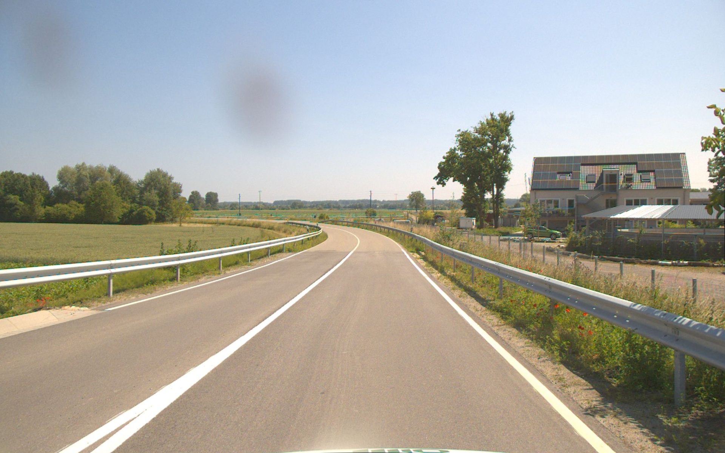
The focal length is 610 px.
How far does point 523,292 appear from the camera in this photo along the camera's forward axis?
38.8ft

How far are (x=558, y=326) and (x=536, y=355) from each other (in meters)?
1.05

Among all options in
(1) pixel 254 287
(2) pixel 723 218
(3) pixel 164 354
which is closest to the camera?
(2) pixel 723 218

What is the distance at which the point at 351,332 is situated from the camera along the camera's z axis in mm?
8824

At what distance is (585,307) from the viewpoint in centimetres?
773

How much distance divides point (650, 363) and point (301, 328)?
16.0 feet

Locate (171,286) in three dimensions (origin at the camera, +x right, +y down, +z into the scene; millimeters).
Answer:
(-5274, 1626, 16365)

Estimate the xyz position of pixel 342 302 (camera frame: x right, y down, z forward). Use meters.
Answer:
(-0.52, 1.51, 12.20)

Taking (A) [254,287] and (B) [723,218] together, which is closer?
(B) [723,218]

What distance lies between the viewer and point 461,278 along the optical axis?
18002 millimetres

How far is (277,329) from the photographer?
8.86 meters

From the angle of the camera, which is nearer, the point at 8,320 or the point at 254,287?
the point at 8,320

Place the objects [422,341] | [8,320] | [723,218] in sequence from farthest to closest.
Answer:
1. [8,320]
2. [422,341]
3. [723,218]

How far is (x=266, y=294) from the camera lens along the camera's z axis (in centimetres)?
1347

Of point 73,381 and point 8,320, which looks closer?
point 73,381

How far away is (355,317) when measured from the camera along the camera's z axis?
1016 centimetres

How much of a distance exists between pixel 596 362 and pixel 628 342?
0.50 metres

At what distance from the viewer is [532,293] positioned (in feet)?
39.4

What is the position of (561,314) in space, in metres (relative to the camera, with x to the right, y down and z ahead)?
(2.84, 1.29, 8.97)

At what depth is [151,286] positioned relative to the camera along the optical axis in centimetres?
1599

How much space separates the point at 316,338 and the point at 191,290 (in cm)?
772

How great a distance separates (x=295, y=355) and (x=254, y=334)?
1.70m

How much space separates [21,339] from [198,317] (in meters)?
2.59
